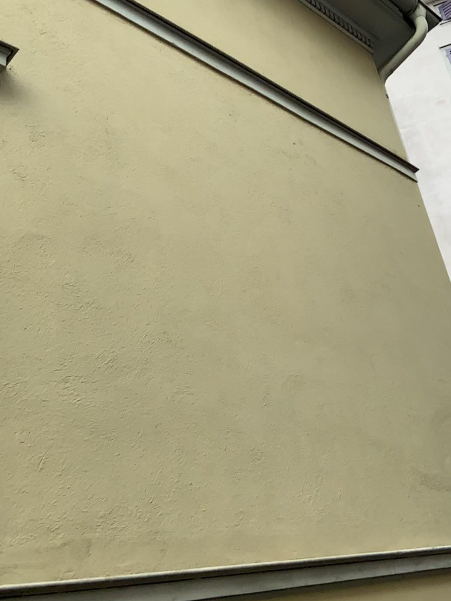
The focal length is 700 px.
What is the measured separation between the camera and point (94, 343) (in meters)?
2.70

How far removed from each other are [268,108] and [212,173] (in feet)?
3.31

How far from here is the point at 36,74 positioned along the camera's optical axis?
3.11 metres

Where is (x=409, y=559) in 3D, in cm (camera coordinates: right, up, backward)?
(89, -125, -338)

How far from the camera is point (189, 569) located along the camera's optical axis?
252 cm

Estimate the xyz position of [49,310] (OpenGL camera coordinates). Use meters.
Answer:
(-0.65, -0.04, -2.63)

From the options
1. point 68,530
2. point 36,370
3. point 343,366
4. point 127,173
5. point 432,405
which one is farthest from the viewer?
point 432,405

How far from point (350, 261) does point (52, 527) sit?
8.61ft

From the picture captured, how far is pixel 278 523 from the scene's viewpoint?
296 cm

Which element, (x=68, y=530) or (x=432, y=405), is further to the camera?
(x=432, y=405)

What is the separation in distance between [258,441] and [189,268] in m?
0.85

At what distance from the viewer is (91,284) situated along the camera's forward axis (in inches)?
111

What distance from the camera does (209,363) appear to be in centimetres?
309

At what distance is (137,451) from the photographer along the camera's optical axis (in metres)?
2.62

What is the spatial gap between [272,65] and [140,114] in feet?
5.50

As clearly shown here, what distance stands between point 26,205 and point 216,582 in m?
1.59

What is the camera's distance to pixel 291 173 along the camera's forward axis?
4.30m

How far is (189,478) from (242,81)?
2647 mm

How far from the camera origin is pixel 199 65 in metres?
4.12

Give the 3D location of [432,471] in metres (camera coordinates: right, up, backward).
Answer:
(1.17, -0.97, -3.95)

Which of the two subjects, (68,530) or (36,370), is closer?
(68,530)

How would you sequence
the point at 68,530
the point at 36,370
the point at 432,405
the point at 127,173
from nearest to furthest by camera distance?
1. the point at 68,530
2. the point at 36,370
3. the point at 127,173
4. the point at 432,405
